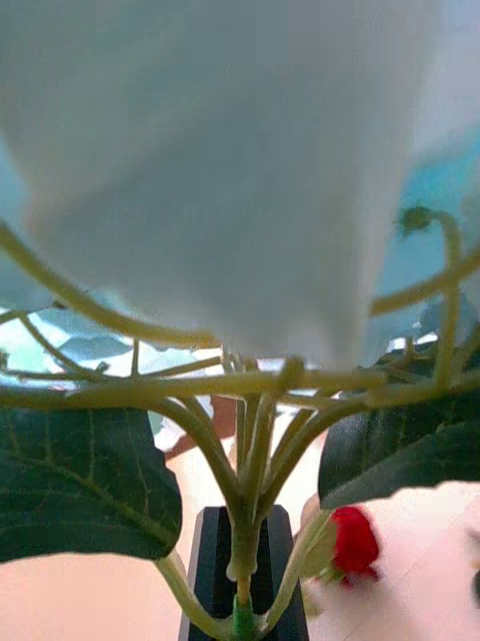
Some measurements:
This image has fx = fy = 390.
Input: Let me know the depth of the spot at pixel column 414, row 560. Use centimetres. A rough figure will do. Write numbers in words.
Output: forty-four centimetres
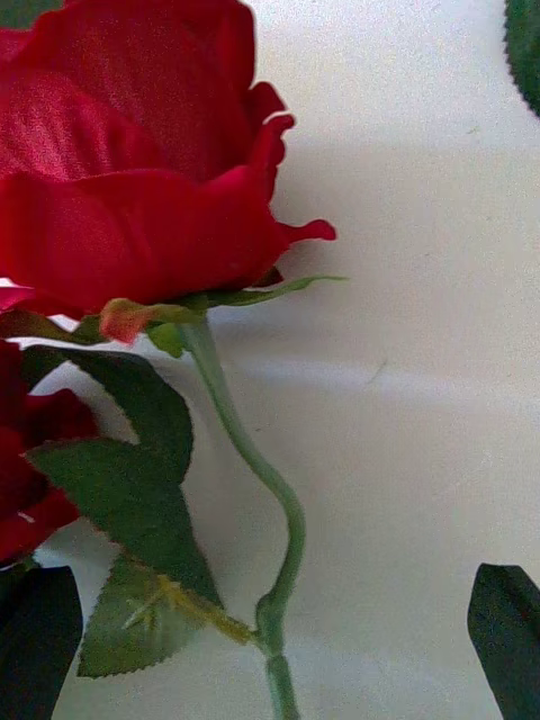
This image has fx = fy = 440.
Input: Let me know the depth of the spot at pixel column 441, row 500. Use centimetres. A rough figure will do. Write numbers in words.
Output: twelve centimetres
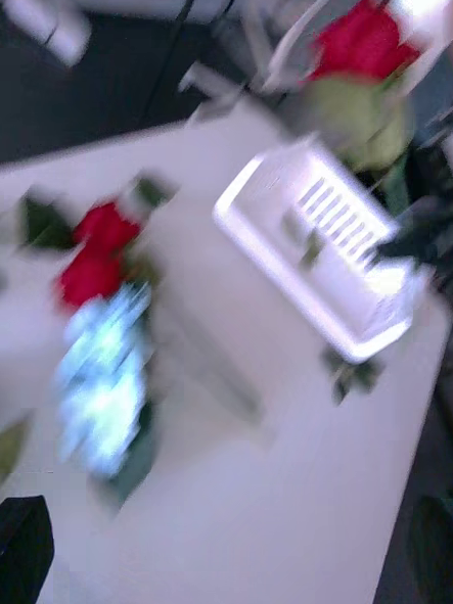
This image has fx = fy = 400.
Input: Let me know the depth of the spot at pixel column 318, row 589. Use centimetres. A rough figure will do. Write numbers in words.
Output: forty-six centimetres
